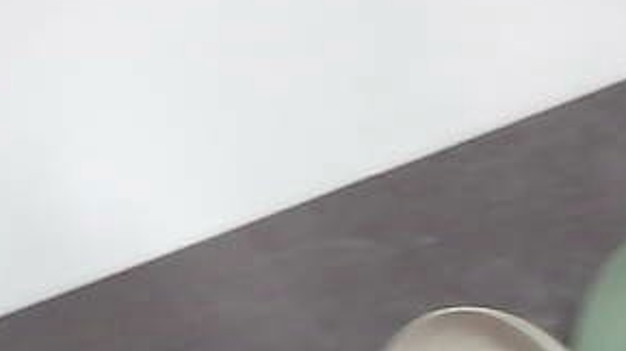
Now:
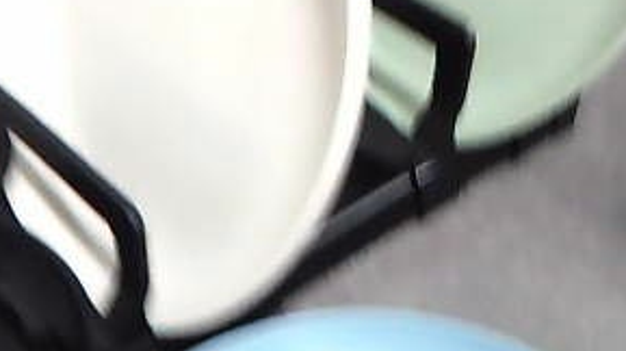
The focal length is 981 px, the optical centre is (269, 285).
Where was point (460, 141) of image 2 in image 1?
out of view
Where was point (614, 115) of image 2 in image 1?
out of view
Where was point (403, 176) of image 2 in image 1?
out of view
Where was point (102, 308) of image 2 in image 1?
out of view
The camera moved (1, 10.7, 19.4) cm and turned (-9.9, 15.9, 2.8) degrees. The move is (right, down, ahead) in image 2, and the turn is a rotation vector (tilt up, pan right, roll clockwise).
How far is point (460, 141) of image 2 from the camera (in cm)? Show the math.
In image 1: out of view, so can't triangulate
Depth ≈ 40.9 cm
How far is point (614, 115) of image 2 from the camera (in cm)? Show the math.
In image 1: out of view, so can't triangulate
Depth ≈ 46.5 cm
